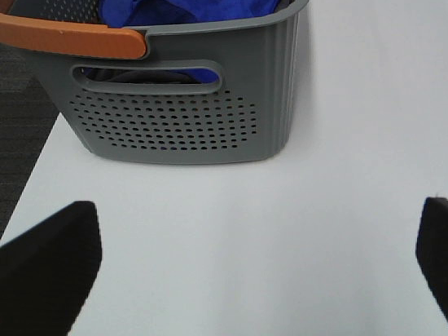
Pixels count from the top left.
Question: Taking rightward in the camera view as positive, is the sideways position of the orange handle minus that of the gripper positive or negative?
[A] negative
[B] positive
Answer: [A] negative

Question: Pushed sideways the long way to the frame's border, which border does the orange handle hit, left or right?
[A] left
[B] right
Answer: [B] right

